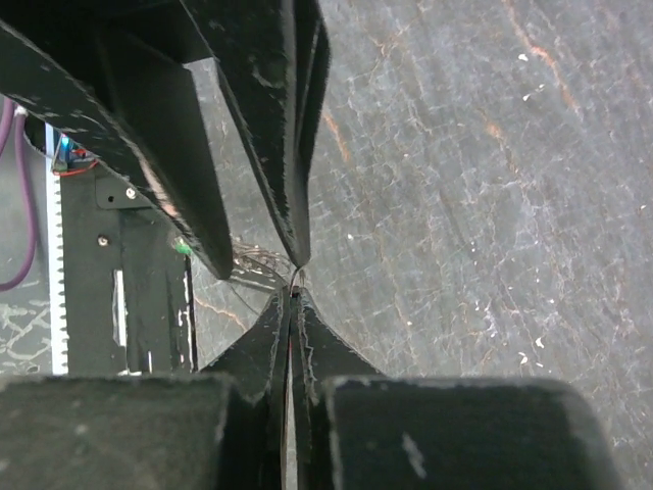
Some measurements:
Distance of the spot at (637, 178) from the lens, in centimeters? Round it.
52
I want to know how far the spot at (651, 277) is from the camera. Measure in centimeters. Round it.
50
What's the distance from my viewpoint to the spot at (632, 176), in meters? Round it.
0.51
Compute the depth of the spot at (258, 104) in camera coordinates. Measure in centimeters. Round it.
11
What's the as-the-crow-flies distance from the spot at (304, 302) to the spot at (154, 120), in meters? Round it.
0.07
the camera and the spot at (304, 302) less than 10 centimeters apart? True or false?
False.
